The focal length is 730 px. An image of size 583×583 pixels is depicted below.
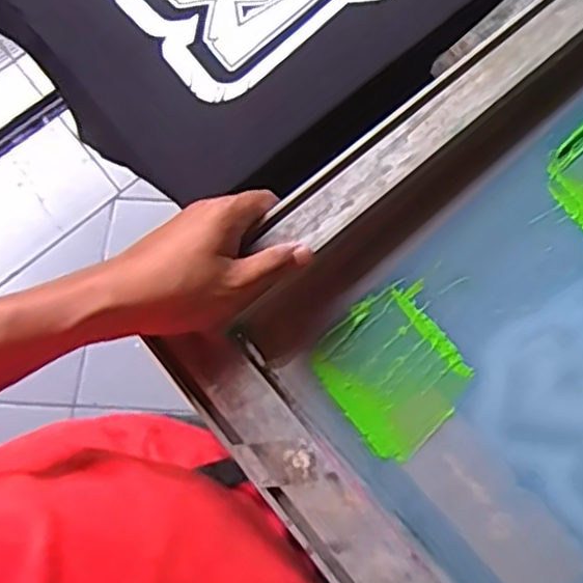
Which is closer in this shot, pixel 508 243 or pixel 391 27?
pixel 508 243

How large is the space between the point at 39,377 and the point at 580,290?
117.4 cm

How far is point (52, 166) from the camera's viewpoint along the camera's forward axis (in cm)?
155.8

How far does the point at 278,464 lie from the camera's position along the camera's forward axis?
45.6 centimetres

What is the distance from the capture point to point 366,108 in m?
0.551

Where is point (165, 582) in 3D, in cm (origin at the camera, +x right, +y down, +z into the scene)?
(-5.1, 12.3, 36.5)

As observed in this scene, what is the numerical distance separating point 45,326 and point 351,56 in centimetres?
29.1

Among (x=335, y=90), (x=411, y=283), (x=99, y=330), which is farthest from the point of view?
(x=335, y=90)

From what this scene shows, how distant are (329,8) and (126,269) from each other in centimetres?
27.0

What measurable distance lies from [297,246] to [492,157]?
0.157 meters

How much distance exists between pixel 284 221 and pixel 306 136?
3.85 inches

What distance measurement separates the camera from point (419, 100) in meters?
0.486

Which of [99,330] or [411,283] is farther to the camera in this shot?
[411,283]

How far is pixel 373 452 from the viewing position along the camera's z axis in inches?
18.85

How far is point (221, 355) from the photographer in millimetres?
465

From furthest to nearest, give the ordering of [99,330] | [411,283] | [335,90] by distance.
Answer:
[335,90] → [411,283] → [99,330]

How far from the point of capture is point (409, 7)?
1.809ft

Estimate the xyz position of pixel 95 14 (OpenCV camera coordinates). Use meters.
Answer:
(-0.153, -0.220, 0.582)

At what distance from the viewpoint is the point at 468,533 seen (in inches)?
18.12

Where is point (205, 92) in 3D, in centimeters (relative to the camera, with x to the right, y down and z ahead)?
(-6.5, -15.2, 56.0)

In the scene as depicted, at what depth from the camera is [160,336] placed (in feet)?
1.494

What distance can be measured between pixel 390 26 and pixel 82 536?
39.8 centimetres

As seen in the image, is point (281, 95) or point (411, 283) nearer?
point (411, 283)
